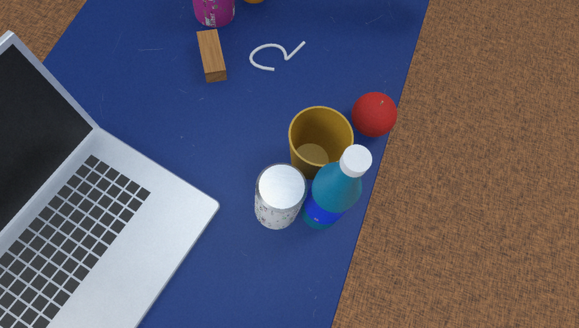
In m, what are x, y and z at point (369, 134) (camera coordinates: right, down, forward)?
(0.129, -0.047, 0.635)

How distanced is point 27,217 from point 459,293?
1420 mm

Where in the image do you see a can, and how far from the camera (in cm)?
(279, 195), 49.3 cm

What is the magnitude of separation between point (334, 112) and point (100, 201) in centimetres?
36.5

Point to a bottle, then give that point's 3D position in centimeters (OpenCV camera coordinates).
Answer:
[336, 188], at (5.3, 2.8, 45.0)

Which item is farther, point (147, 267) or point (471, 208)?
point (471, 208)

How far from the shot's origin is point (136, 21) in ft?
2.306

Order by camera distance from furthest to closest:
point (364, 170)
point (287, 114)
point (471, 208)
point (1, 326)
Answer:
point (471, 208) > point (287, 114) > point (1, 326) > point (364, 170)

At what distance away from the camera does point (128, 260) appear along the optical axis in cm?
55.4

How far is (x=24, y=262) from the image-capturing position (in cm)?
54.0

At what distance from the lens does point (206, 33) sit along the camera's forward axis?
0.672 metres

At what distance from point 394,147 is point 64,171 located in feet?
4.336

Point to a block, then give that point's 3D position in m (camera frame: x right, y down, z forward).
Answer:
(212,55), at (-0.129, -0.180, 0.658)

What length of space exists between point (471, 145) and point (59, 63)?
1558mm

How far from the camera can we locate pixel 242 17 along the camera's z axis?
0.727 metres

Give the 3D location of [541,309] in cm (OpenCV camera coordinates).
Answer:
(94.7, 54.7, 148.1)

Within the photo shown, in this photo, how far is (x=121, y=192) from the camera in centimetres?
58.5

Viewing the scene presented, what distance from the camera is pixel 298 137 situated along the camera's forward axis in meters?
0.615

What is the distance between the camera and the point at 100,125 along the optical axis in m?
0.630
